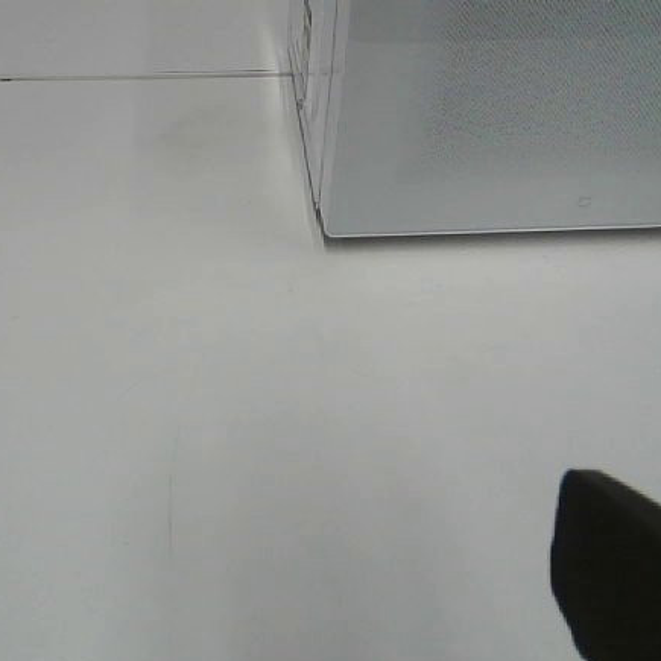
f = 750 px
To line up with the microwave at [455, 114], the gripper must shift right.
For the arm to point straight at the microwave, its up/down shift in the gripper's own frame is 0.034 m up.
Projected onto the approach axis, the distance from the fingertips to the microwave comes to 0.365 m.
